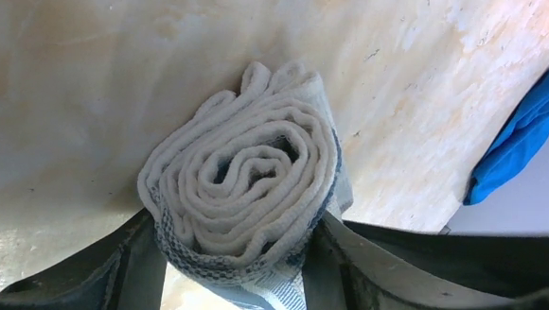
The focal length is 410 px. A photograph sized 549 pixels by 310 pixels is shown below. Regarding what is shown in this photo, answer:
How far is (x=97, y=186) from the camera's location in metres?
0.119

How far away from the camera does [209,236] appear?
11.6cm

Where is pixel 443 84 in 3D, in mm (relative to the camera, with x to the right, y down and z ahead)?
(113, -48, 289)

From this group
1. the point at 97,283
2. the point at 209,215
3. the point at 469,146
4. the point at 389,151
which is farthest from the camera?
the point at 469,146

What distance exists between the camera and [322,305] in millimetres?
108

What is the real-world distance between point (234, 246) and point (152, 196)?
0.032 meters

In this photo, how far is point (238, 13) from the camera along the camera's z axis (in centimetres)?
12.0

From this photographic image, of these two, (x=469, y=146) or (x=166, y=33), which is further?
(x=469, y=146)

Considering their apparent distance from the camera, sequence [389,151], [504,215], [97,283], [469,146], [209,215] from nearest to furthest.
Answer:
1. [97,283]
2. [209,215]
3. [389,151]
4. [469,146]
5. [504,215]

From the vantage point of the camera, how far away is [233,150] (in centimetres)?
12.6

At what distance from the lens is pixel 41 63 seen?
0.284 feet

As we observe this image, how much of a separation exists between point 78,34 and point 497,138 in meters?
0.579

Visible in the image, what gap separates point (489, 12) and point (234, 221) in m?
0.238

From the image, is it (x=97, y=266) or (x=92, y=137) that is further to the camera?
(x=92, y=137)

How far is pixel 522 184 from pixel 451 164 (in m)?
0.355

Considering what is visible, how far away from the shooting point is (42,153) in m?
0.100

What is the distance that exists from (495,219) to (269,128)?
2.491ft

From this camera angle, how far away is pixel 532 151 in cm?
65.2

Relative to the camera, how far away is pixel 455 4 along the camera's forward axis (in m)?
0.226

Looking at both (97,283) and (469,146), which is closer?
(97,283)

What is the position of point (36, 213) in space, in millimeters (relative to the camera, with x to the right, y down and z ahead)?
(-67, 17, 109)

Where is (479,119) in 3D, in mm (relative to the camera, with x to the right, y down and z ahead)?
(203, -36, 432)

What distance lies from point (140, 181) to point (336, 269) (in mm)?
67
